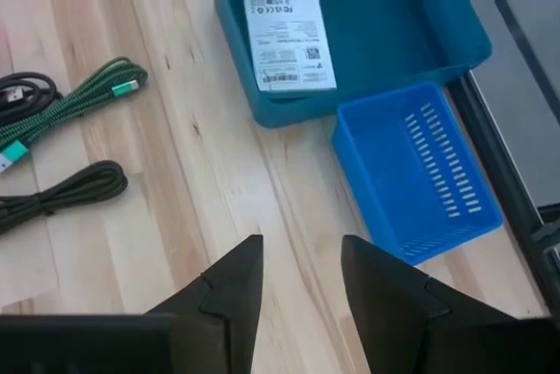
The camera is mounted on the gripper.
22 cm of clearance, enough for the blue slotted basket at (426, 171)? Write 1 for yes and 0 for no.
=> 1
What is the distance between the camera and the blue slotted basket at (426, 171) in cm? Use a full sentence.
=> The estimated depth of the blue slotted basket at (426, 171) from the camera is 36.0 cm.
